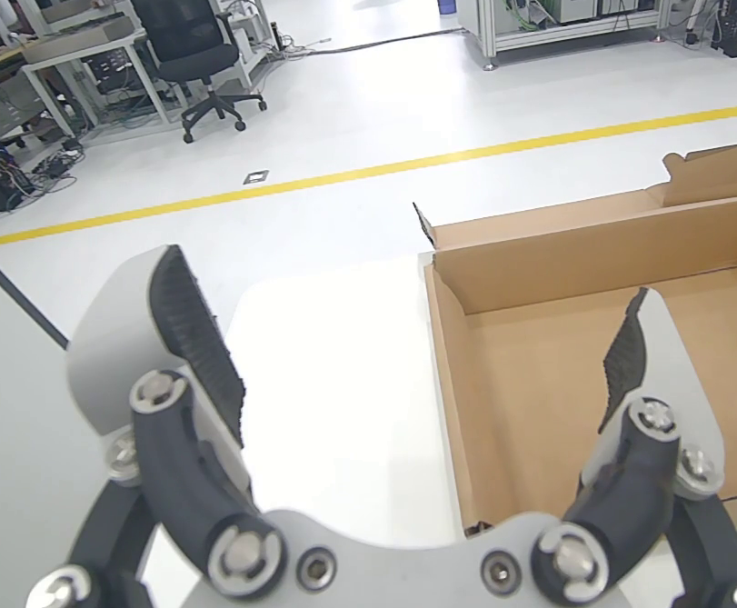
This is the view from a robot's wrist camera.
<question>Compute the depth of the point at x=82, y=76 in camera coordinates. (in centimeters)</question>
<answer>About 344.5 centimeters.</answer>
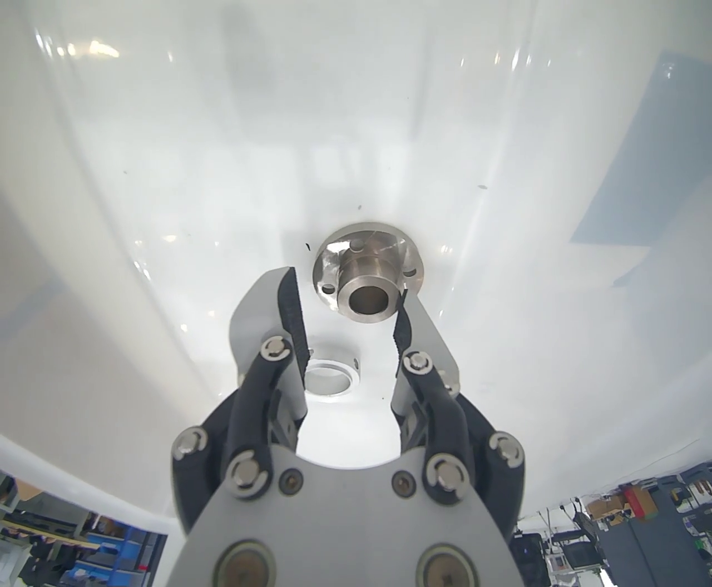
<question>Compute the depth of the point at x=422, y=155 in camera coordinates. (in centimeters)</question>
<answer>About 10.6 centimeters.</answer>
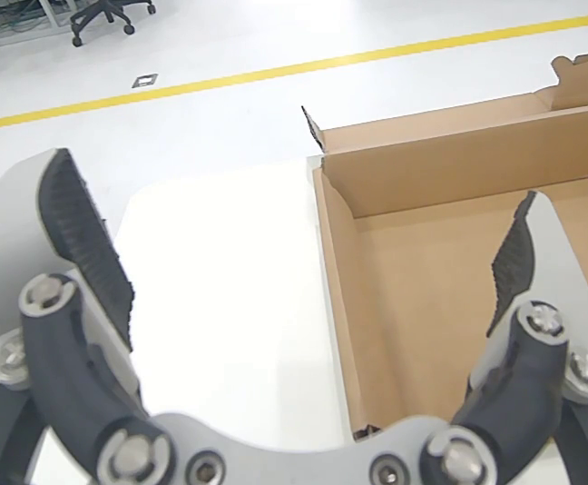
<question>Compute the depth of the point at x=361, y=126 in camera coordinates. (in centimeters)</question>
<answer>About 60.3 centimeters.</answer>
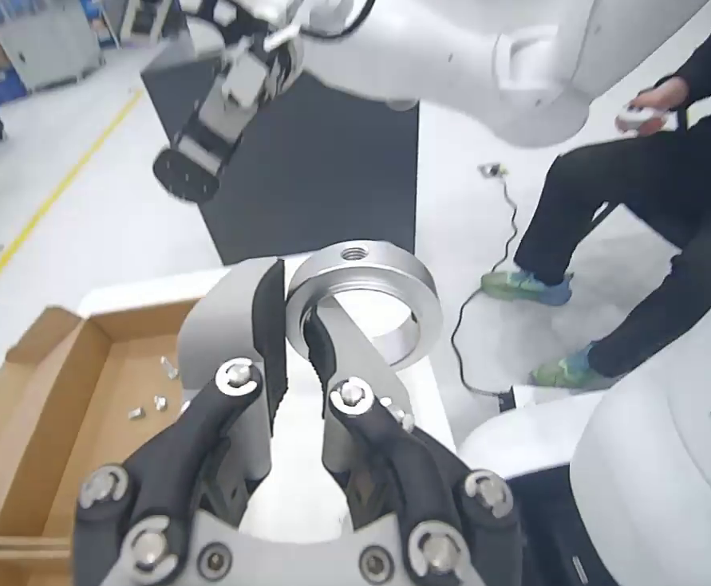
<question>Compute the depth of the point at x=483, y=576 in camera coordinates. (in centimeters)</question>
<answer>About 6.4 centimeters.</answer>
